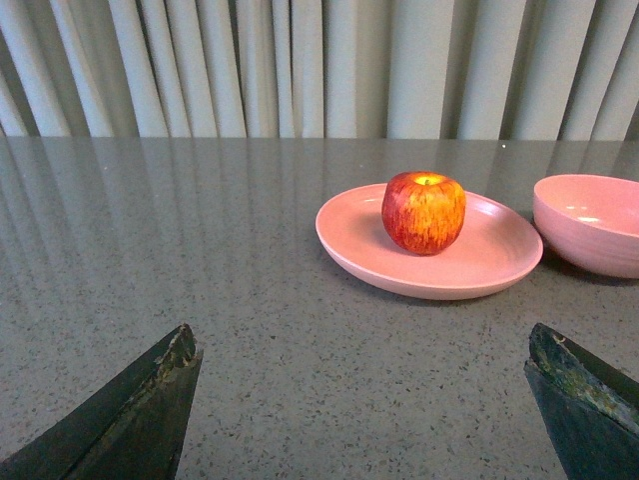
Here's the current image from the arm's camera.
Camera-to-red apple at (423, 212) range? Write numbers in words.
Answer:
thirty-two centimetres
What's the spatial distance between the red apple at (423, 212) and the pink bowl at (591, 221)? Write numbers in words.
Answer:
twenty centimetres
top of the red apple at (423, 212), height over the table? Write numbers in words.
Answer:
seven centimetres
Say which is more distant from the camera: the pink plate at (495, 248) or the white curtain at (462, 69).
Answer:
the white curtain
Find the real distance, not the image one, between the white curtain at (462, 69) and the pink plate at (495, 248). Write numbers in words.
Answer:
forty-six centimetres
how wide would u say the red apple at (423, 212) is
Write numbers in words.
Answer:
seven centimetres
